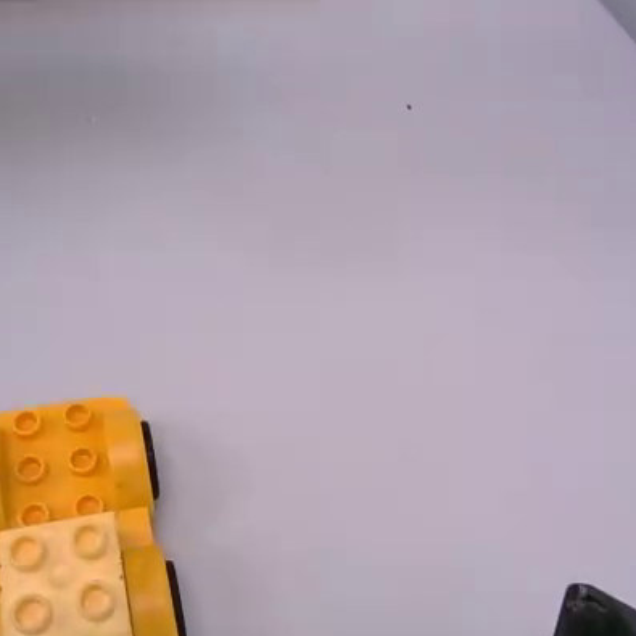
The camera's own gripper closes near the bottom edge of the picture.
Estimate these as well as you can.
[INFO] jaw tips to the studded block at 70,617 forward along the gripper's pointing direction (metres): 0.05
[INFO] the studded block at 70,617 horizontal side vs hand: left
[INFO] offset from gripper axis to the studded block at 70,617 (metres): left by 0.04 / down by 0.05
